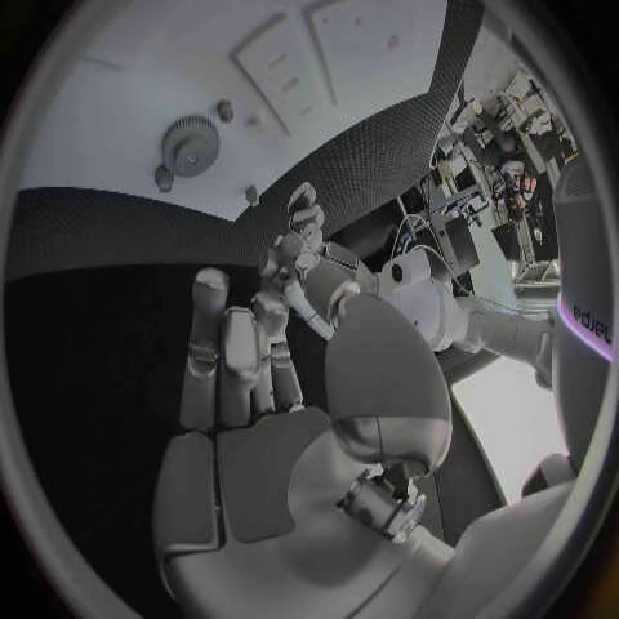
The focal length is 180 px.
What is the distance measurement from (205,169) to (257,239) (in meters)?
0.284

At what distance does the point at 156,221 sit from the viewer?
0.628 ft

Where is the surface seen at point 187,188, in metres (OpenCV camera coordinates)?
(-0.153, -0.126, 0.177)

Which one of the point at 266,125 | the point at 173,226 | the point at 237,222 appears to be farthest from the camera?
the point at 237,222

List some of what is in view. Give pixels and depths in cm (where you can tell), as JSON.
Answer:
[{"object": "board", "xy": [103, 116]}, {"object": "grey gear", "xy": [190, 143], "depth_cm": 11.4}]

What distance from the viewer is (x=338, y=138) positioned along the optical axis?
0.221 meters

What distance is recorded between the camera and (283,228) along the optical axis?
0.446m

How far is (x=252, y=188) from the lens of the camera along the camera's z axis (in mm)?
239

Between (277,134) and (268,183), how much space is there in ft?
0.280

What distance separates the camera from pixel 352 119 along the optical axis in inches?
7.39

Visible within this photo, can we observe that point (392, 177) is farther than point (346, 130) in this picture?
Yes

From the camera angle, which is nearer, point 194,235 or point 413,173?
point 194,235

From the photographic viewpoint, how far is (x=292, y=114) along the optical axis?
5.96 inches

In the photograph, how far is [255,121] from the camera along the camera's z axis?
145 mm

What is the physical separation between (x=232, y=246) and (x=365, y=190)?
376 millimetres

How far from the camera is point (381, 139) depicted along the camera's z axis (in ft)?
0.807

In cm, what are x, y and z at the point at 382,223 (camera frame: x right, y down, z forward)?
(60.3, -53.0, 121.7)

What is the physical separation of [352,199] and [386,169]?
4.80 inches
